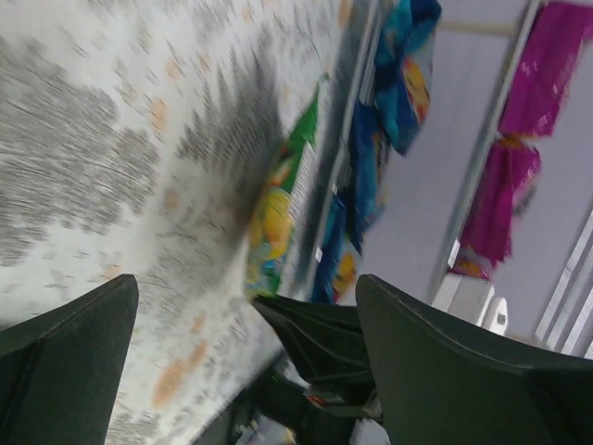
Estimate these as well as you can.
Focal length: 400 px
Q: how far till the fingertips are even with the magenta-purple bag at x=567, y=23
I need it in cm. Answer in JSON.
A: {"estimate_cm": 31.9}
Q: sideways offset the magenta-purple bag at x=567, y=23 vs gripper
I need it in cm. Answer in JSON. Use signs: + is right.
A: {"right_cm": 30.9}
